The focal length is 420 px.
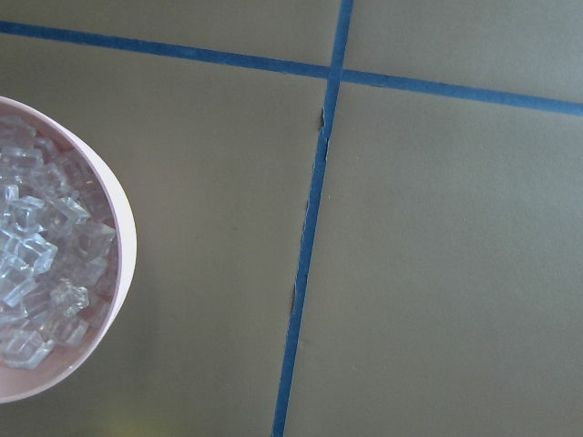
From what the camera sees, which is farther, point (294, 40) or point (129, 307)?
point (129, 307)

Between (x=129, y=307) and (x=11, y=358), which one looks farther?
(x=129, y=307)

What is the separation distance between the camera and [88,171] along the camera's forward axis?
30.1cm

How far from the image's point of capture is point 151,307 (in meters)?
0.37

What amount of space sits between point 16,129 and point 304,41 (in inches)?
8.84

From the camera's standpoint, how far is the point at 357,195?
35.4 cm

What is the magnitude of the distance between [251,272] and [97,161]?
5.91 inches

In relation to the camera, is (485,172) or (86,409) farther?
(86,409)

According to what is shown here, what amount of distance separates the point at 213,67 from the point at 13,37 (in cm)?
17.1

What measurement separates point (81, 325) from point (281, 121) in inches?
8.63

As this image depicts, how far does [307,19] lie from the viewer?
13.52 inches

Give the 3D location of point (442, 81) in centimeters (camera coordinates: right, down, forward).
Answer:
(12.2, -11.1, 34.5)

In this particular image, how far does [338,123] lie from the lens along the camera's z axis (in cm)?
34.9

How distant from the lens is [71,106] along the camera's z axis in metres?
0.35

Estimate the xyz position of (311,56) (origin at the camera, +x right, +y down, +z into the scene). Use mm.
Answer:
(15, -132, 346)

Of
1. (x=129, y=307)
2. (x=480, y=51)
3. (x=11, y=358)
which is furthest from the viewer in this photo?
(x=129, y=307)

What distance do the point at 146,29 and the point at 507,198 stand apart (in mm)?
331

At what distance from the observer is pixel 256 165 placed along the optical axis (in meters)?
0.35

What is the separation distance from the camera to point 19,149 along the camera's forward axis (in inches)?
11.75

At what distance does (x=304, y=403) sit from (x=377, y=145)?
9.15 inches

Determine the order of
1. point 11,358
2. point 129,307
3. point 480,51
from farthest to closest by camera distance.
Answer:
point 129,307
point 480,51
point 11,358

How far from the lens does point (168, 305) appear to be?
0.37 meters

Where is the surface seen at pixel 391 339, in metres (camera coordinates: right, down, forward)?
(0.085, 0.105, 0.363)
